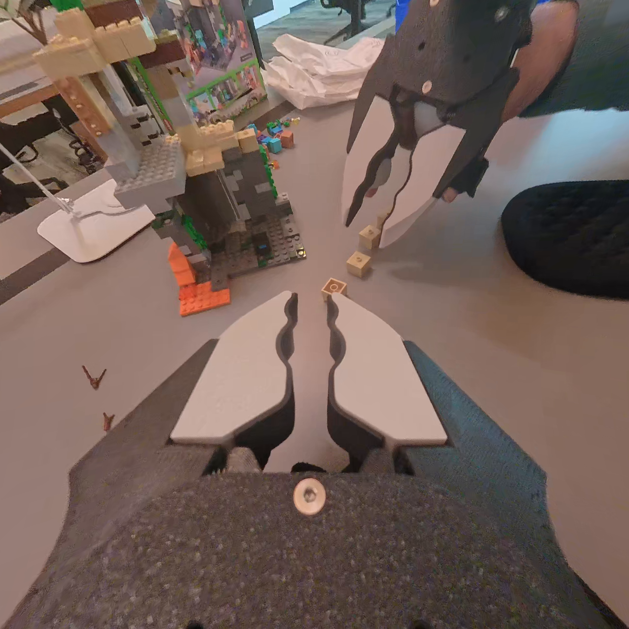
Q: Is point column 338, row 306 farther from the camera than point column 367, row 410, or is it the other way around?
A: point column 338, row 306
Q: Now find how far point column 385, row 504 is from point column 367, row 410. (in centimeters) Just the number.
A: 2.3
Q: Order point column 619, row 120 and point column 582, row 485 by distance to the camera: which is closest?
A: point column 582, row 485
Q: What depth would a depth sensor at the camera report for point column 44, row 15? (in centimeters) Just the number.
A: 23.8
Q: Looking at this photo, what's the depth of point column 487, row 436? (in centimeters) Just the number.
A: 6.4
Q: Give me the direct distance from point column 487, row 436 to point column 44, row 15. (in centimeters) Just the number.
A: 44.9
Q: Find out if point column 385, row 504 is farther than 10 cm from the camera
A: No
